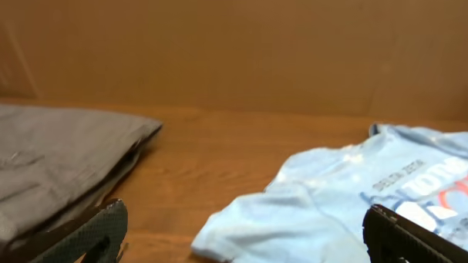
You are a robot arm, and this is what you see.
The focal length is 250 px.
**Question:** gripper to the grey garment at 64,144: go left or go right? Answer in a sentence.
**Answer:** That's left.

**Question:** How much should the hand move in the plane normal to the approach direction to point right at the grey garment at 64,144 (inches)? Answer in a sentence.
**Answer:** Move 9.3 inches to the left and 3.5 inches down.

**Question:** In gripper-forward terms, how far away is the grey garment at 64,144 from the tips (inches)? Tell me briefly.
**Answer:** Approx. 8.0 inches.

